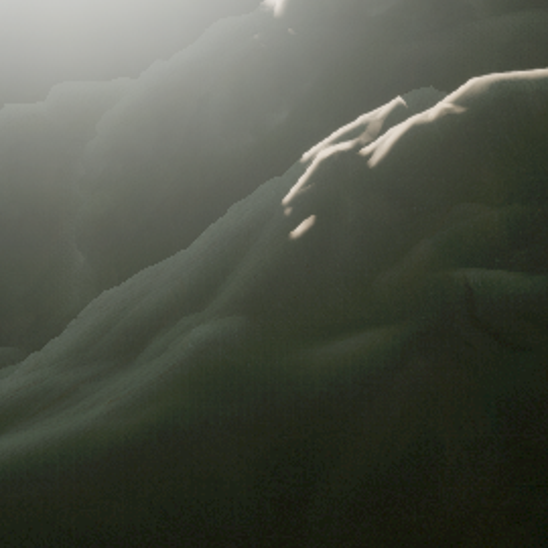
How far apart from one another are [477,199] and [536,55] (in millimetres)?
9023

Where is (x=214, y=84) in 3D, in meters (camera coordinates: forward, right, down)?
(25.31, -2.43, -6.76)

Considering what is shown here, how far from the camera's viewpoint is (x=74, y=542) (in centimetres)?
808

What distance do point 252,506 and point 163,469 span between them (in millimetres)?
1312

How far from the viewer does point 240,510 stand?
8.22 m

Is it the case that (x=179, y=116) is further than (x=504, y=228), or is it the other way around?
(x=179, y=116)

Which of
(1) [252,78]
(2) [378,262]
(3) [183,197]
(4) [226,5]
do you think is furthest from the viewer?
(4) [226,5]

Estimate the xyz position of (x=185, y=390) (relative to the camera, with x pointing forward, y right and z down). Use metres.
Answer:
(9.27, -1.31, 1.71)

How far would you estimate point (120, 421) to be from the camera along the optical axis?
8.83 metres

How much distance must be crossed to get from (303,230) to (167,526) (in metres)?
5.91

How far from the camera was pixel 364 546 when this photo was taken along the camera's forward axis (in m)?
9.38

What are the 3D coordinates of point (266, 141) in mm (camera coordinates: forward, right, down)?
(22938, -450, -4243)

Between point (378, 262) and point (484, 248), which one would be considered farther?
point (378, 262)

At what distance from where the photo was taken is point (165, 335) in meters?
11.9

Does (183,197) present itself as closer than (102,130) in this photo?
Yes

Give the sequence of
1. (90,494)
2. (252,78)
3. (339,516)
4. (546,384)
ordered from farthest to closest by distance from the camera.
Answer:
1. (252,78)
2. (546,384)
3. (339,516)
4. (90,494)

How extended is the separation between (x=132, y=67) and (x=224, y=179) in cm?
2841

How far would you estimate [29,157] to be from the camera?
27.5 metres

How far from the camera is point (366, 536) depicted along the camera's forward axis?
31.2ft

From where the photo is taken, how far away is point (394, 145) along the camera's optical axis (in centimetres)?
1283

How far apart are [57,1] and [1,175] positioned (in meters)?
24.2

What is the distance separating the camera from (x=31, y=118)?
2925cm

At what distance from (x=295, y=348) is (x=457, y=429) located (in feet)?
9.14
